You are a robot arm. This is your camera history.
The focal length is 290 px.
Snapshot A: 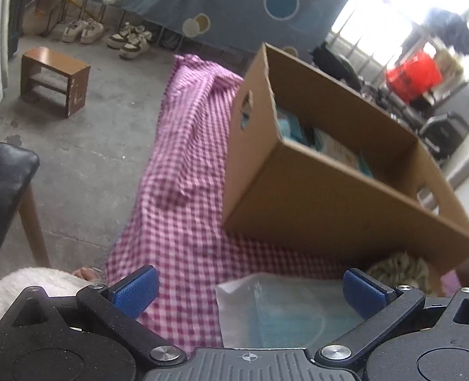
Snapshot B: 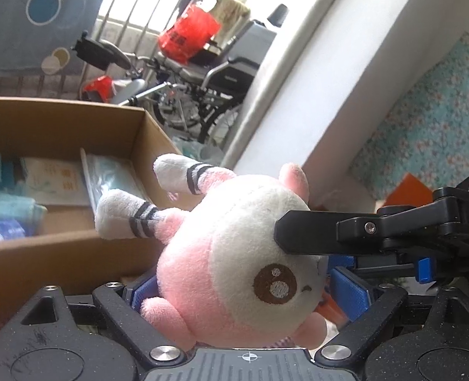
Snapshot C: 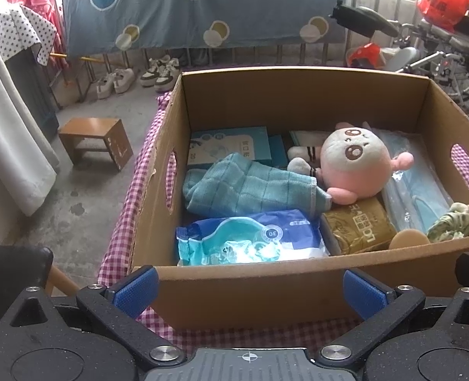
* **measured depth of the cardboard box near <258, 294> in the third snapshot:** 18.4 centimeters.
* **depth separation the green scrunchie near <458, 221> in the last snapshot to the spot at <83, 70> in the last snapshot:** 143.5 centimeters.
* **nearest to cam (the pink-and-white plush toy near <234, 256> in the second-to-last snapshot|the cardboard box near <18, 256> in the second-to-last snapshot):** The pink-and-white plush toy.
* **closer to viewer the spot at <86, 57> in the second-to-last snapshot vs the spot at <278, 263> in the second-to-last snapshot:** The spot at <278, 263> in the second-to-last snapshot.
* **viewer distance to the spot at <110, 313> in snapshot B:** 7.7 centimeters.
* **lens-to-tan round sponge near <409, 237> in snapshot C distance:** 26.2 centimeters.
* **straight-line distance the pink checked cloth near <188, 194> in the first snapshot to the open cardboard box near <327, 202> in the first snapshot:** 13.4 centimeters.
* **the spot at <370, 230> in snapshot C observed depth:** 27.6 centimeters.
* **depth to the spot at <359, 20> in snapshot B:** 82.6 centimeters.
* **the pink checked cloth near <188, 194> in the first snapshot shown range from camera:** 28.5 centimeters.
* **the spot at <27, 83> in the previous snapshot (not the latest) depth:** 130.5 centimeters.
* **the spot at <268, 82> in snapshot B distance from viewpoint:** 108.4 centimeters.
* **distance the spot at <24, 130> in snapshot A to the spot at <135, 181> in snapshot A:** 46.3 centimeters.
